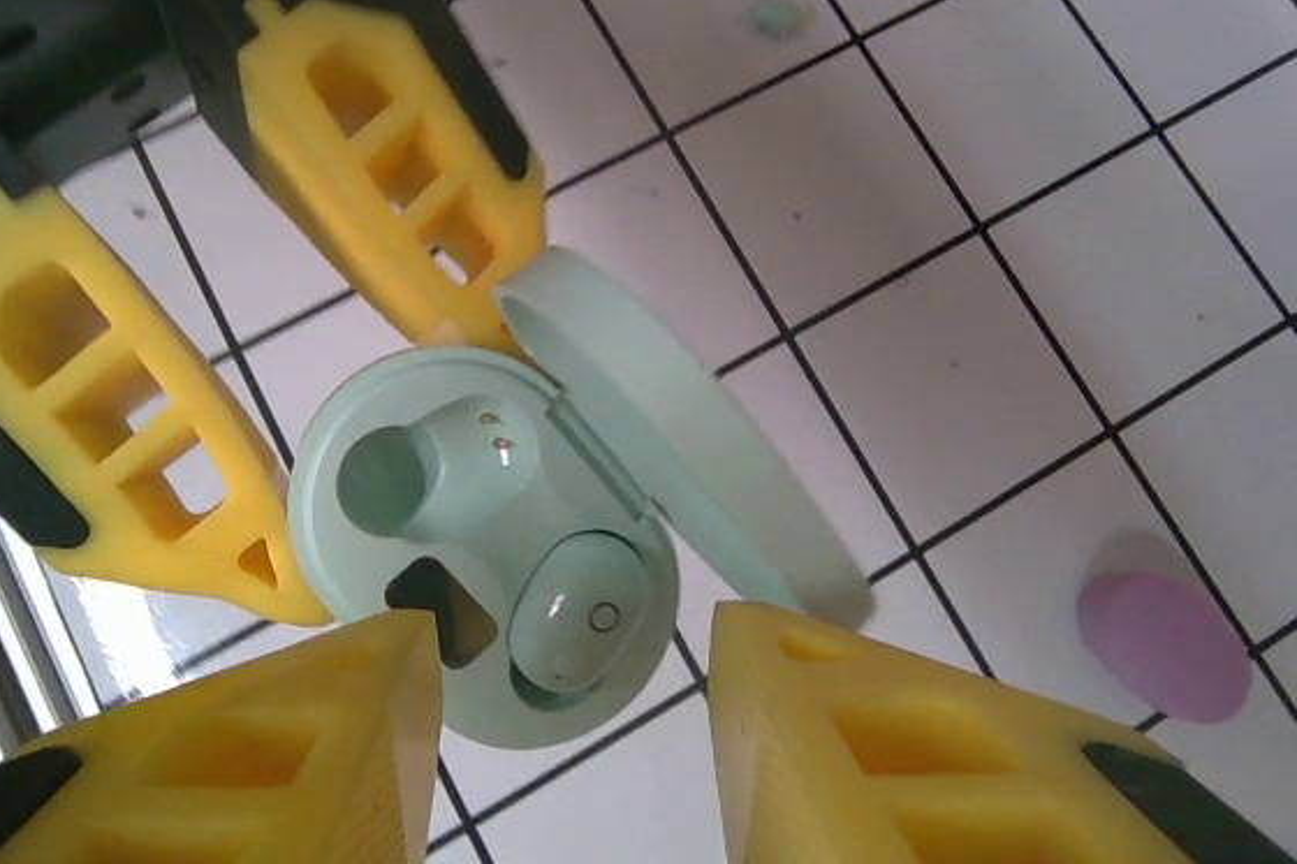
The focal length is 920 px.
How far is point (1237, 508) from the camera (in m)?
0.373
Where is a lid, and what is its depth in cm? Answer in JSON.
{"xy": [691, 448], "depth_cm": 8.8}
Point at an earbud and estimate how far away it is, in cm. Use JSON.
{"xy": [584, 603], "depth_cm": 11.7}
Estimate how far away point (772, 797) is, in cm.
6.9
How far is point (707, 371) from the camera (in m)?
0.089
